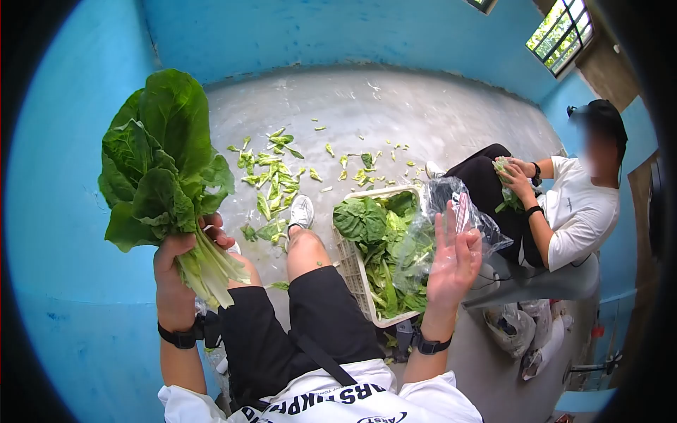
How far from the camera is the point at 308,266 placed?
48.3 cm

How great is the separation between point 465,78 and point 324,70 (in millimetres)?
1892

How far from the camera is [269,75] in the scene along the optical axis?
134.9 cm

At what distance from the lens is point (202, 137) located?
165 mm

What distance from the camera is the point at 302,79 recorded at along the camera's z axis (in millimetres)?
1393

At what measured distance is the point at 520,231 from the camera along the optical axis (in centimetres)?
63.5

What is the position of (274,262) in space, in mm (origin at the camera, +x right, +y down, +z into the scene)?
(-294, 239, 996)

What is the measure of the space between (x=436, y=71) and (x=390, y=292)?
234.3cm

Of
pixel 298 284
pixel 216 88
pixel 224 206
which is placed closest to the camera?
pixel 298 284

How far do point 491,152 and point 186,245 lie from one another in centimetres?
119.7

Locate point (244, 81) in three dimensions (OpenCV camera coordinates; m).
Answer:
(-0.685, -0.983, 1.303)

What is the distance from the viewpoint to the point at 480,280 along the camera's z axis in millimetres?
980

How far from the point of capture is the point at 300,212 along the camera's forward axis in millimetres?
994

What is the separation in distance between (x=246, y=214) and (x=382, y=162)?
83.7cm

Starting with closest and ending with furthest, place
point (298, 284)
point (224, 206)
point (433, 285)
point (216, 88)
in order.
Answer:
point (433, 285) → point (298, 284) → point (224, 206) → point (216, 88)

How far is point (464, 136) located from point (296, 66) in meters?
1.51

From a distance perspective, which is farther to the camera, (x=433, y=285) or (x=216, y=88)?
(x=216, y=88)

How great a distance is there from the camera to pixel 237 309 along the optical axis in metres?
0.41

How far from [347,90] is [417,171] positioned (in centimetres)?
81.2

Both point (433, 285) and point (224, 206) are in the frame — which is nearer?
point (433, 285)

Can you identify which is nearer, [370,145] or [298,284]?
[298,284]

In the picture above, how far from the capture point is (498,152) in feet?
2.74

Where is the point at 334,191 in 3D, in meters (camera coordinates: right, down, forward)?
(-0.005, -0.111, 1.161)
